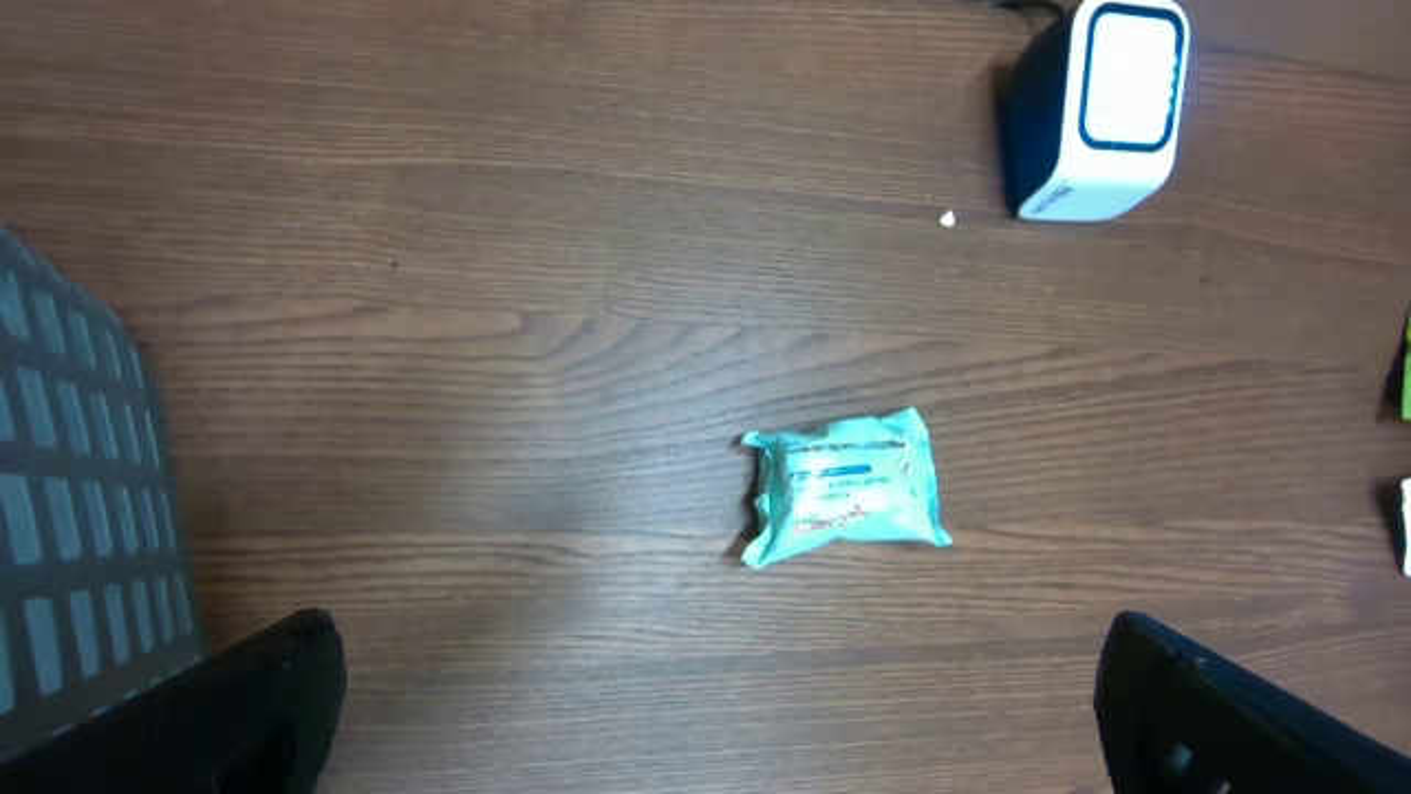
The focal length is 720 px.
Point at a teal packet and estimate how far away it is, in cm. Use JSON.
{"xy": [849, 488], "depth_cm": 39.2}
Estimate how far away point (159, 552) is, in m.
0.308
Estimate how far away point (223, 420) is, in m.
0.366
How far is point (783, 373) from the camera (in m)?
0.441
